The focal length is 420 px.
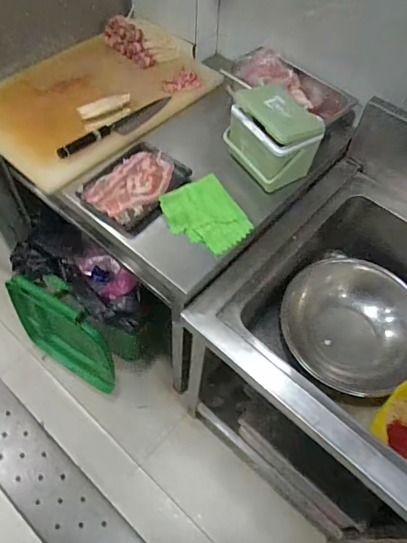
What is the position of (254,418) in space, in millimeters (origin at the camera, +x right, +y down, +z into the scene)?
(149, 432, 1248)

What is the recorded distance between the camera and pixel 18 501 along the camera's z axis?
1305 millimetres

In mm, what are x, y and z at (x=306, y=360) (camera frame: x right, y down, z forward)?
(257, 222, 1056)

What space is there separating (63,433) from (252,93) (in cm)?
119.7

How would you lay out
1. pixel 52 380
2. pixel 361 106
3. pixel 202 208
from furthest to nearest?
pixel 52 380
pixel 361 106
pixel 202 208

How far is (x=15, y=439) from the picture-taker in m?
1.40

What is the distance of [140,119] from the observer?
1.05 meters

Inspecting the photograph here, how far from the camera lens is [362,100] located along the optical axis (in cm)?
103.0

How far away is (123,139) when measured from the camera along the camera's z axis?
101.4 centimetres

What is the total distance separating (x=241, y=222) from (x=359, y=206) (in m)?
0.42

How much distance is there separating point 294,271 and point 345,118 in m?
0.40

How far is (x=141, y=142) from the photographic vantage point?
3.317 ft

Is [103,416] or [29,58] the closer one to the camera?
[29,58]

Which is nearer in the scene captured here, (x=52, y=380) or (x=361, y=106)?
(x=361, y=106)

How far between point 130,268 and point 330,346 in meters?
0.55

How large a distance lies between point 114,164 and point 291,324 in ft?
1.90

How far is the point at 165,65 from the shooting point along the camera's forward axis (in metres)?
1.18

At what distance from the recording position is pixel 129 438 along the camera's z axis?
1436 mm

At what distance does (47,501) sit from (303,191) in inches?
47.04

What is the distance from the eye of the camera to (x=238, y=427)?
4.132 feet

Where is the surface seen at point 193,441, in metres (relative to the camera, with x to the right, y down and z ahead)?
(-0.033, 0.564, 1.412)

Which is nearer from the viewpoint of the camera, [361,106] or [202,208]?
[202,208]

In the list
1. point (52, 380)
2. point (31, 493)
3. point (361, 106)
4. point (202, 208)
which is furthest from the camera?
point (52, 380)
